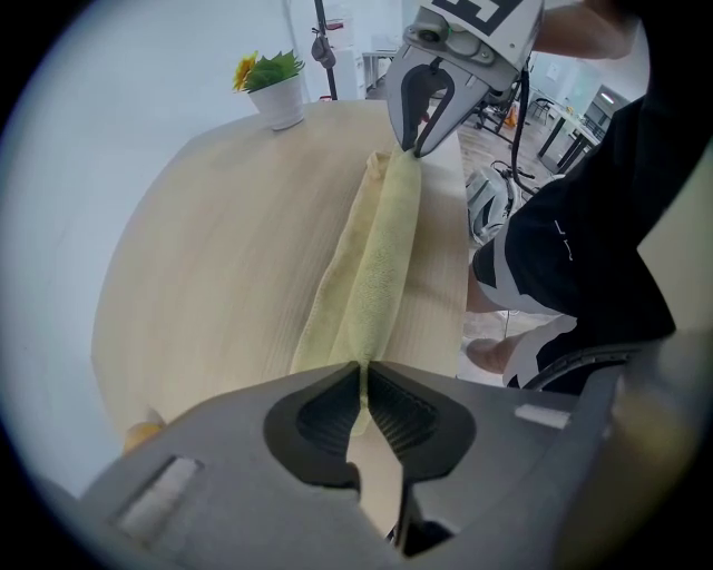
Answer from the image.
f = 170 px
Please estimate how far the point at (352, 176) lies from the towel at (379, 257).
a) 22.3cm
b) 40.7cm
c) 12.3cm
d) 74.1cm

c)

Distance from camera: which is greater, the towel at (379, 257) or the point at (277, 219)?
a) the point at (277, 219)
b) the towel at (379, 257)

a)

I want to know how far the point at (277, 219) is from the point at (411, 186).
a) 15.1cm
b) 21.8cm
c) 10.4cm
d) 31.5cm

a)

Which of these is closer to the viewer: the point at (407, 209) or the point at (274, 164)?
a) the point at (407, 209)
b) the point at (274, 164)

a)

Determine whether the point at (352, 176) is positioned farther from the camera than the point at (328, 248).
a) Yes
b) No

a)

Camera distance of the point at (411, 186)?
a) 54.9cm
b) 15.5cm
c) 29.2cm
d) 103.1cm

b)

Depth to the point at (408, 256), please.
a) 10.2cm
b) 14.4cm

b)

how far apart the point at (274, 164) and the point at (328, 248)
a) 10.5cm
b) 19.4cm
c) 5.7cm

b)

